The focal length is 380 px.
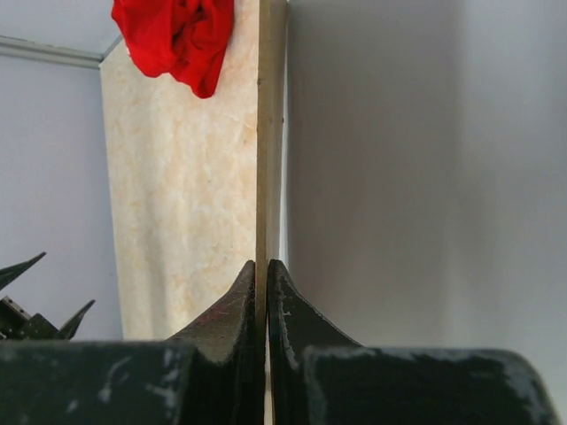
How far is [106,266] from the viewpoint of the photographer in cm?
91.5

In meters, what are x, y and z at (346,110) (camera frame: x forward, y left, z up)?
(0.322, -0.053, 0.086)

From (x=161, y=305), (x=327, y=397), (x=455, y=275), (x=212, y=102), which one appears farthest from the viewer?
(x=161, y=305)

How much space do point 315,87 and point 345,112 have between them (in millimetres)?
42

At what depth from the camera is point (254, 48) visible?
0.432 m

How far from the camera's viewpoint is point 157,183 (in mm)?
667

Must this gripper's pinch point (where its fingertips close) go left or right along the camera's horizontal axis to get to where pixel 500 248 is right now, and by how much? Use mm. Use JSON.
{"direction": "right", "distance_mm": 141}

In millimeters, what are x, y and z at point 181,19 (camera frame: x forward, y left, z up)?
(440, 119, 223)

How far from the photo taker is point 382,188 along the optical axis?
0.299 metres

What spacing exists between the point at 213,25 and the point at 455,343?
1.344 ft

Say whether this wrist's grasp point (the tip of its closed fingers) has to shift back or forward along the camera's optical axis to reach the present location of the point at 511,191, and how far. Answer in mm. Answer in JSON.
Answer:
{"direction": "forward", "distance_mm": 83}

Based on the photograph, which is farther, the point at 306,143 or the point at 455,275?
the point at 306,143

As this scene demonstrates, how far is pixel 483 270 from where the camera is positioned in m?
0.246

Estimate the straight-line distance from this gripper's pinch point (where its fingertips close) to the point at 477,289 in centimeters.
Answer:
16.8

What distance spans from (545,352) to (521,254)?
5.7 cm

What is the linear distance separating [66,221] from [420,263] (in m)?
0.832

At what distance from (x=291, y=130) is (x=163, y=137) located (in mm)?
339

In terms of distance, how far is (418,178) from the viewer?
0.906ft

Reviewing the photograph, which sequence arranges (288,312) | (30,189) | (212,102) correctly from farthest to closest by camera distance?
1. (30,189)
2. (212,102)
3. (288,312)

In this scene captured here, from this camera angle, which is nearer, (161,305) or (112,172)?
(161,305)

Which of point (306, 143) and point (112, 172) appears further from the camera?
point (112, 172)

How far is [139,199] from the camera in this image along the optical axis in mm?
737

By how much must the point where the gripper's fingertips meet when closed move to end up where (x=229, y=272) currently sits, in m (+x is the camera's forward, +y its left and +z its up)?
(0.361, 0.066, -0.058)

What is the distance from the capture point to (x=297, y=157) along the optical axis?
0.364 meters

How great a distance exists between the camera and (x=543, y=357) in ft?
0.731

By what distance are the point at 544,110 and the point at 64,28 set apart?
84.7 centimetres

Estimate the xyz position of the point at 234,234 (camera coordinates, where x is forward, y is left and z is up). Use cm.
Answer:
(49.3, 6.4, -2.8)
